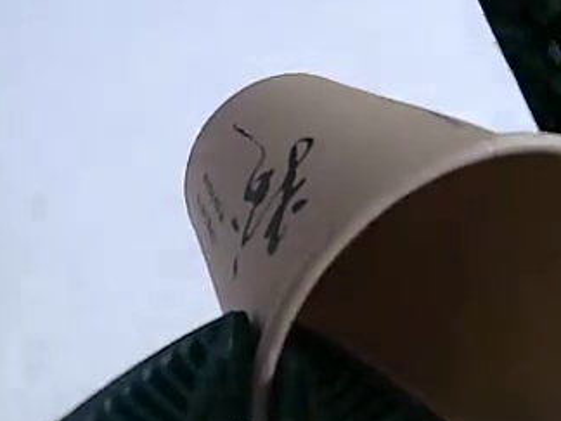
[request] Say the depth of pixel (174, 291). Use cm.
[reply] About 34.4 centimetres.
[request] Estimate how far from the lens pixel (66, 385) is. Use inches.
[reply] Roughly 11.9 inches from the viewpoint.
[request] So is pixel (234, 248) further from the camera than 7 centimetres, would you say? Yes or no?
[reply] Yes
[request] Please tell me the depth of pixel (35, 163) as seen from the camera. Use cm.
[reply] About 34.5 centimetres from the camera.
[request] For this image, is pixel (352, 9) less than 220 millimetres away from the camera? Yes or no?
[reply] No
